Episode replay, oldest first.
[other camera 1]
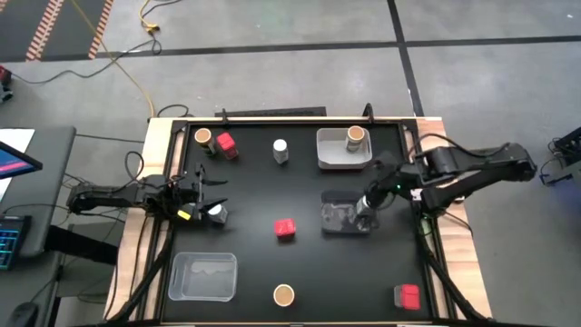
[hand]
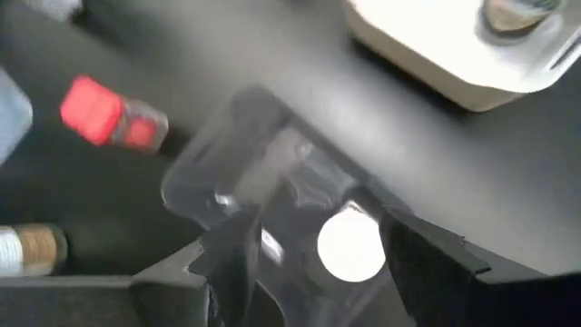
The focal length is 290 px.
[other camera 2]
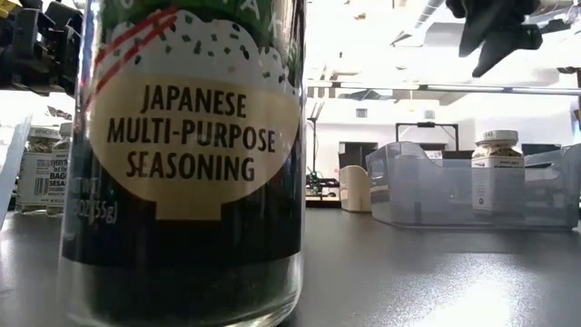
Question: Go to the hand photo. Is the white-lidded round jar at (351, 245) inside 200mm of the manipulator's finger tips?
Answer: Yes.

